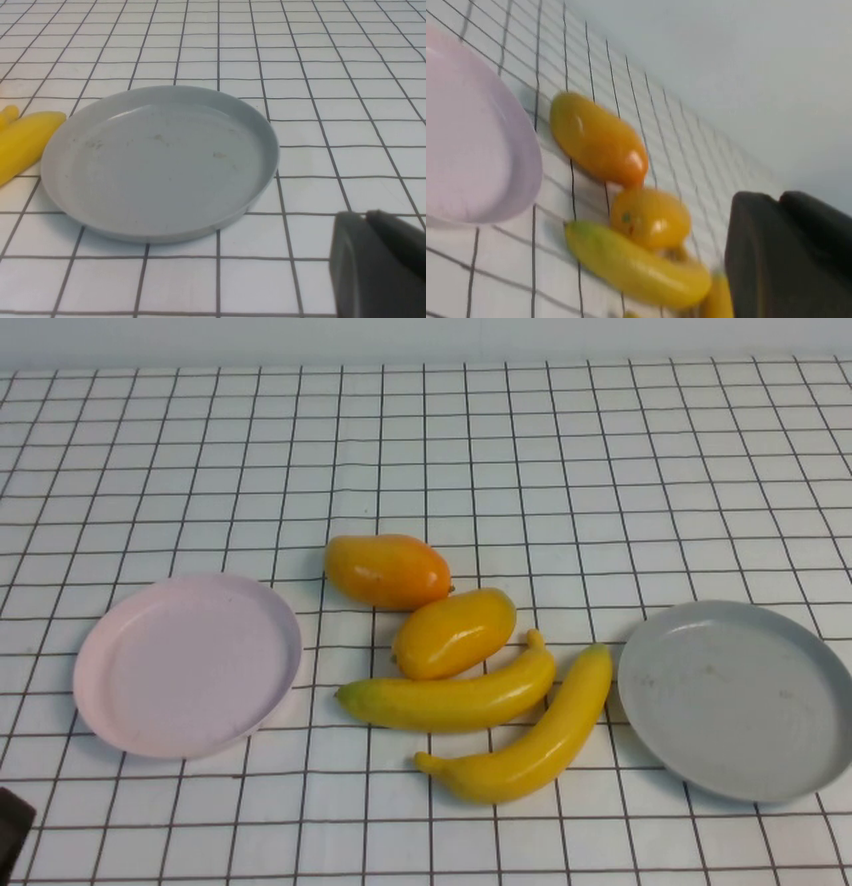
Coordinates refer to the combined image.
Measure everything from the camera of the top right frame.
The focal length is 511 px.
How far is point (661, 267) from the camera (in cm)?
40.8
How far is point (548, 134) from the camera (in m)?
0.491
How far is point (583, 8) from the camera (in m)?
0.786
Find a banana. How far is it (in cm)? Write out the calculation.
Pixel: (634, 267)
Endpoints: (623, 292), (641, 248)
Size in the image = sqrt((641 - 623)**2 + (292 - 248)**2) = 48 px
True size ~ 3.7 cm
Depth = focal length * true size / size in the image = 511 * 3.7 / 48 = 39.4 cm
